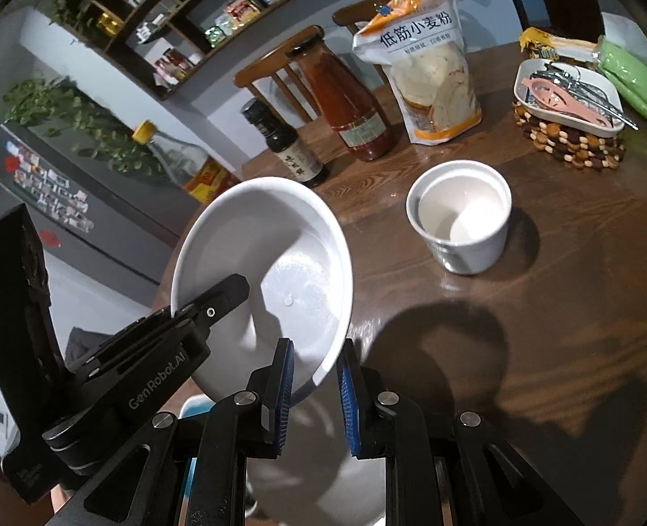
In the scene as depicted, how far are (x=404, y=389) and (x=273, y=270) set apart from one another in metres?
0.141

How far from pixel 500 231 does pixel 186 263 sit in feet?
0.670

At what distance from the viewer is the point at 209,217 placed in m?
0.146

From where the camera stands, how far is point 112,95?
2.745 feet

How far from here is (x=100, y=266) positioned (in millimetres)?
1241

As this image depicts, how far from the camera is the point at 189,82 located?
40.70 inches

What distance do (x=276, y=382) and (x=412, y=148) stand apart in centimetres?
33.9

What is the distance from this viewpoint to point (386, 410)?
71 millimetres

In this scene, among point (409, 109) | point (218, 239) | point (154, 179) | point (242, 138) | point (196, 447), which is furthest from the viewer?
point (242, 138)

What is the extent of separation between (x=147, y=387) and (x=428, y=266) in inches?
9.28

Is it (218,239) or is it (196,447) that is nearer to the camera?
(196,447)

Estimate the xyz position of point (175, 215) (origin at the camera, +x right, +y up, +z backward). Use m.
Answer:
(-0.758, 0.254, -1.242)

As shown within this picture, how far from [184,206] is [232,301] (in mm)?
1384

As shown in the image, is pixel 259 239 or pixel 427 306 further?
pixel 427 306

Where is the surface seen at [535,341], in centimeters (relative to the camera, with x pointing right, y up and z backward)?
(16.4, -5.7, -15.6)

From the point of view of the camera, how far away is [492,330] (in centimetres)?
18.2

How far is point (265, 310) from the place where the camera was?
168 millimetres

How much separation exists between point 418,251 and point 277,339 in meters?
0.164

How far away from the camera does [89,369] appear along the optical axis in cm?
8.6

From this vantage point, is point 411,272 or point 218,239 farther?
point 411,272

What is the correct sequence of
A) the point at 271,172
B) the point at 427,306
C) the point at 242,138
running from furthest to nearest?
the point at 242,138, the point at 271,172, the point at 427,306

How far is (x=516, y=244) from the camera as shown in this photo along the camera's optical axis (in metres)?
0.200

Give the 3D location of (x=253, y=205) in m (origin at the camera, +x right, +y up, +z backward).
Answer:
(-0.039, 0.032, -0.147)
